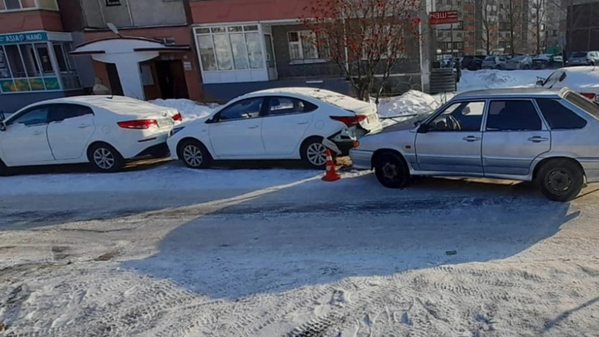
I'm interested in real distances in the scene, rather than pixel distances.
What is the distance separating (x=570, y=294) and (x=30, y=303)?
186 inches

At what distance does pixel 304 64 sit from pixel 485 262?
18.3 metres

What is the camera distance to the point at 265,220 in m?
5.39

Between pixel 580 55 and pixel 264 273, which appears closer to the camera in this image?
pixel 264 273

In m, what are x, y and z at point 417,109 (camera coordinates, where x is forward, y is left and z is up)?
(13.77, -4.11, 2.07)

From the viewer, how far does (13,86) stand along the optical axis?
69.7 ft

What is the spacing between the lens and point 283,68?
21.2 meters

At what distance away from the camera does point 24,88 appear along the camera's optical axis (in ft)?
69.6

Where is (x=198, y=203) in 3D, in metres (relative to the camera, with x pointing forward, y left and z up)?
(6.29, 1.61, -0.56)

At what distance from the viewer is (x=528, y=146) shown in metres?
5.15

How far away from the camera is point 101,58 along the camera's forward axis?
19.8m

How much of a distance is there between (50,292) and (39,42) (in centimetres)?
2148

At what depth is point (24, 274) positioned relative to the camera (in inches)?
169

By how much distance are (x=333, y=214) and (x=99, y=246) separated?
3021 millimetres

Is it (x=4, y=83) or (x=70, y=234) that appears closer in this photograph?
(x=70, y=234)

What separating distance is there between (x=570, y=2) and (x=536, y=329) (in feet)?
179

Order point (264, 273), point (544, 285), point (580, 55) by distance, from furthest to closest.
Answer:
point (580, 55) > point (264, 273) > point (544, 285)

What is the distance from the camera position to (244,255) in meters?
4.41

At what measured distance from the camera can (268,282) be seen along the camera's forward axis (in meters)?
3.74

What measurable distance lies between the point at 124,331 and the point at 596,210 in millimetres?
5334

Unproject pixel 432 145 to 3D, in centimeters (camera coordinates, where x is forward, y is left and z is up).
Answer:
(582, -196, 34)

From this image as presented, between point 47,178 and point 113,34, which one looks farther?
point 113,34

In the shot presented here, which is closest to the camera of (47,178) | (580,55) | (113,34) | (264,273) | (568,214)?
(264,273)
